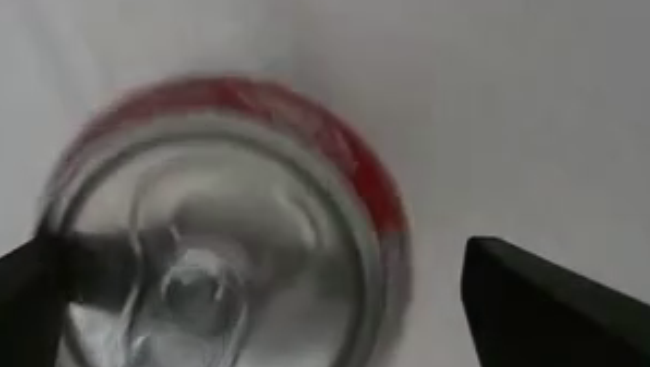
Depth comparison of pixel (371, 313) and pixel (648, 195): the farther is pixel (648, 195).
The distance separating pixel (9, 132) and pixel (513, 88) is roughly 15.6 cm.
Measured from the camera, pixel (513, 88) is 22.5 cm away.
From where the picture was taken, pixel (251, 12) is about 21.2 cm away.
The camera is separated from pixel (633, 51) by 22.7 cm.
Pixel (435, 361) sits 23.7 cm from the camera.
